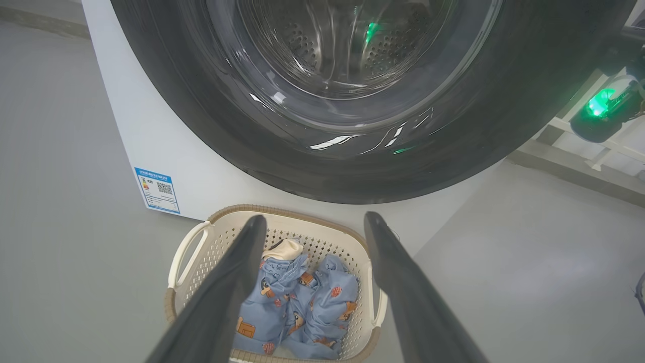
### Find the depth of the clothes at (297, 308). (in centimetres) Answer in a sentence.
The depth is 40.4 cm.

### Order point (196, 194) and the washing machine door at (352, 166) by distance to the camera: which is closest? Answer in a sentence.
The washing machine door at (352, 166) is nearer.

### From the camera's viewpoint, is point (581, 258) closer in than the basket at (242, 208)? Write 1 for yes and 0 for no.
0

### Need to know if the blue label sticker at (157, 190) is further from the camera than point (272, 337). Write 1 for yes and 0 for no.
1

